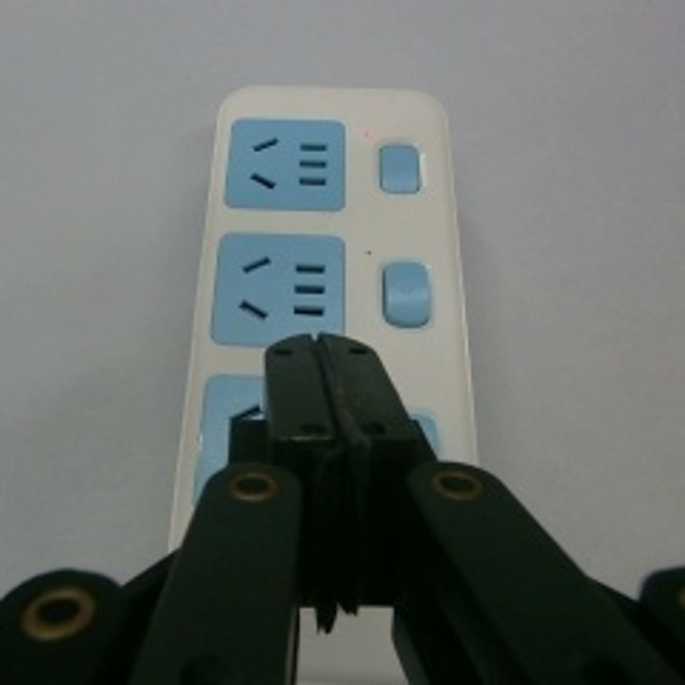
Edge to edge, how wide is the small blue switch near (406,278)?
12 mm
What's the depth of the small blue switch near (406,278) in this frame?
166 mm
